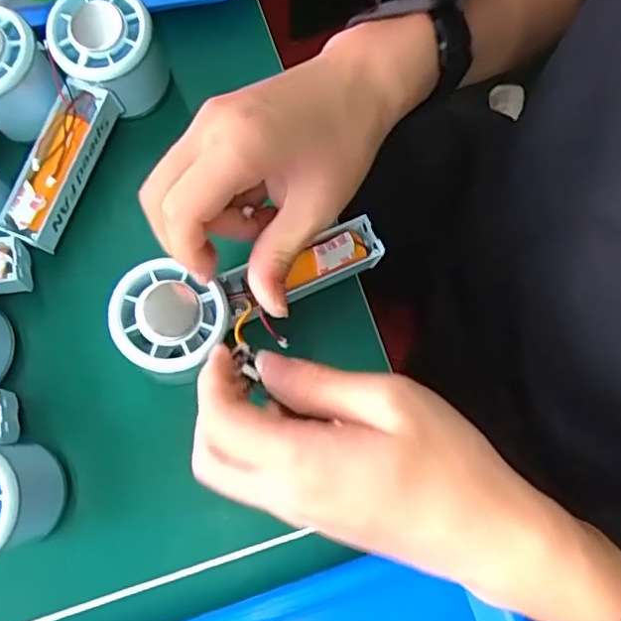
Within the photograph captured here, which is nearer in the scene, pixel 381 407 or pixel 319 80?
pixel 381 407

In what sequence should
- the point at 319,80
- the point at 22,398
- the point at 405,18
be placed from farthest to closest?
the point at 22,398 > the point at 405,18 > the point at 319,80

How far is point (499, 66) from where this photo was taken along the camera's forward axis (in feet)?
1.223

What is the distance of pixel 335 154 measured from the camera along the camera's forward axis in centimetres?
26.8

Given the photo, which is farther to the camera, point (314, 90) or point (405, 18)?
point (405, 18)

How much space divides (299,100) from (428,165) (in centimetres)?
23.0

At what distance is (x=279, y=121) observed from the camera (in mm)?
250

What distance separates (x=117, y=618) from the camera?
31.1 centimetres

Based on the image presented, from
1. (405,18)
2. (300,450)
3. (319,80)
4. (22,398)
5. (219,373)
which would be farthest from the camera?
(22,398)

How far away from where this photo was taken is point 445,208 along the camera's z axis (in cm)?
46.3

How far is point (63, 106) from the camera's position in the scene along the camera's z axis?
0.339 meters

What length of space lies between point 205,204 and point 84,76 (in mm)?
140

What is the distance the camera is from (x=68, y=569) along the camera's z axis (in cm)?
31.1

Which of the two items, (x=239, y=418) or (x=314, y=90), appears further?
(x=314, y=90)

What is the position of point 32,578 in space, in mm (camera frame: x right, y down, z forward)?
(-149, 143, 310)

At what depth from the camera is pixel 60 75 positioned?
1.095 ft

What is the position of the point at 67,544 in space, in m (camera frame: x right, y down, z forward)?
(-0.131, 0.126, 0.314)

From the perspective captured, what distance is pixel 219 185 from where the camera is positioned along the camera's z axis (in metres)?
0.247

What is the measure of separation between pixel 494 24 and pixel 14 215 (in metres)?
0.293

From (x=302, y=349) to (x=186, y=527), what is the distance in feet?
0.401

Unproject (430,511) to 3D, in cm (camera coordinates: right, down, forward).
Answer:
(4.5, 7.6, 22.6)

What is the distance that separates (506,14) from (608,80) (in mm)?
124

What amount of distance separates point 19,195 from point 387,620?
0.303 metres
